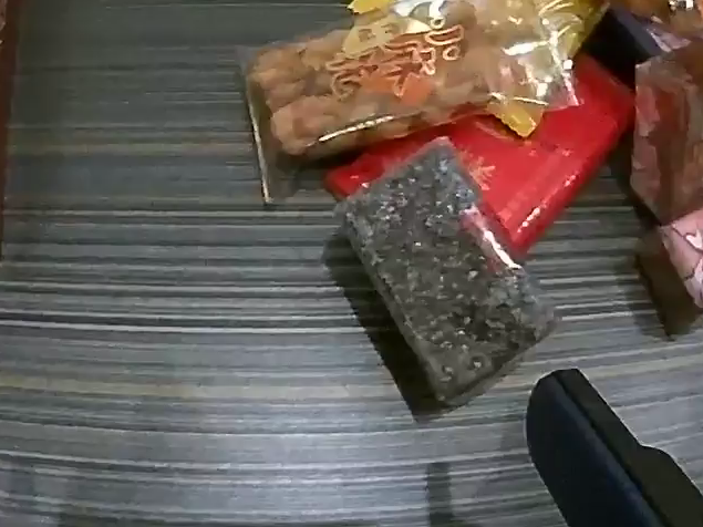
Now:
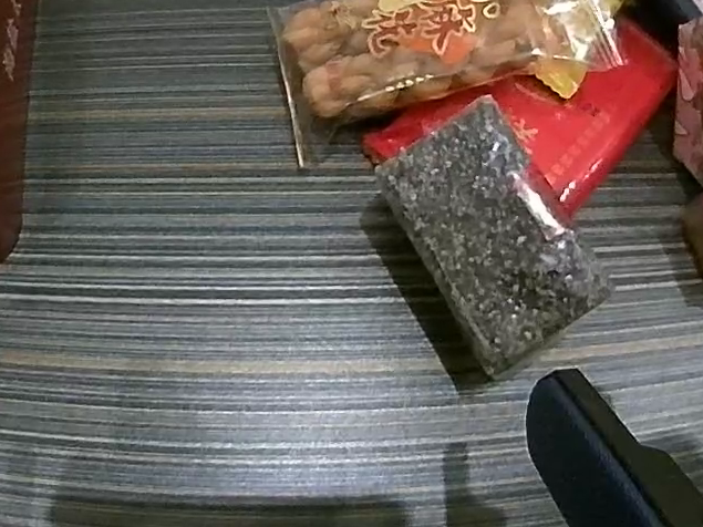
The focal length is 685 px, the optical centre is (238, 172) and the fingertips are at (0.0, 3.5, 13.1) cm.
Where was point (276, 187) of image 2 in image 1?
[243, 221]
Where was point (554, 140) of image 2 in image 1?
[510, 176]
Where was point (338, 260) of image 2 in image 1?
[300, 292]
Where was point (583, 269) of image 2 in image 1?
[532, 302]
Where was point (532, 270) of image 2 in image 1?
[482, 303]
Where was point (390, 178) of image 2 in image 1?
[348, 215]
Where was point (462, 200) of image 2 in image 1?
[416, 237]
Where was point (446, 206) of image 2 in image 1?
[401, 242]
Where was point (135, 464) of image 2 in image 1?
[111, 482]
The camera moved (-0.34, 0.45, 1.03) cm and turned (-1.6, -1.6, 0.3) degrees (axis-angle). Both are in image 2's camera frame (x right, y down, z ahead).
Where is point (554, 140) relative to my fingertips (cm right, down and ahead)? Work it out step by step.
In image 1: (510, 176)
Lens distortion: too large to triangulate
Estimated depth ≈ 18.2 cm
Right of the camera ≈ 9.1 cm
Down from the camera ≈ -0.9 cm
Offset = (right, down, depth) - fingertips = (9.1, -0.9, 18.2) - (0.0, 3.5, 13.1) = (9.1, -4.4, 5.1) cm
If I closed now, would that point be between the fingertips? no
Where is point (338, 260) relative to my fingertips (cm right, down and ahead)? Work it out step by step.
In image 1: (300, 292)
Lens distortion: small
Corrected for the turn = (300, 292) rotated by (1.6, 1.6, -0.3) degrees = (320, 272)
Parallax in x = 320 - 338 = -18 px
Pixels from centre = 320 - 238 = 82 px
Depth = (focal length · move right - pixels from centre · move ahead) / parallax = (685 · (-0.34) - 82 · 1.03) / (-18) = (-232.9 - 84.46) / (-18) = -317.36 / (-18) = 17.6 cm
Right of the camera = (x - centre x) · depth / focal length = (338 - 238) · 17.6 / 685 = 2.6 cm
Down from the camera = (y - centre y) · depth / focal length = (260 - 172) · 17.6 / 685 = 2.3 cm
Offset = (right, down, depth) - fingertips = (2.6, 2.3, 17.6) - (0.0, 3.5, 13.1) = (2.6, -1.2, 4.5) cm
If I closed now, would that point be between the fingertips? no
